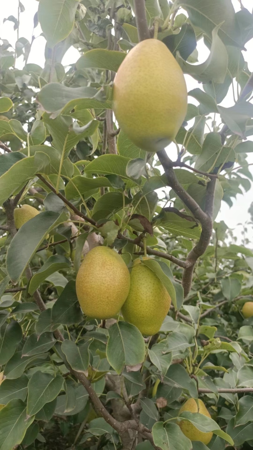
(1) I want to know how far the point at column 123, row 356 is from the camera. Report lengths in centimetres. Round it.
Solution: Estimated at 57 cm.
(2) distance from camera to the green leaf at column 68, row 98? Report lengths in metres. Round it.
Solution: Around 0.46 m.
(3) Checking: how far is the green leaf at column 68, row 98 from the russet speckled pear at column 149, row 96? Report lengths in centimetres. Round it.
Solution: It comes to 8 cm.
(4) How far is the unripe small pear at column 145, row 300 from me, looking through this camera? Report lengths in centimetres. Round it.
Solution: 58 cm.
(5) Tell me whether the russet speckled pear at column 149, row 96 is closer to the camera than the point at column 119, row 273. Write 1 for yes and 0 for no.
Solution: 1
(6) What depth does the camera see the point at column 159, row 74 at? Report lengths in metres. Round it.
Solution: About 0.44 m.
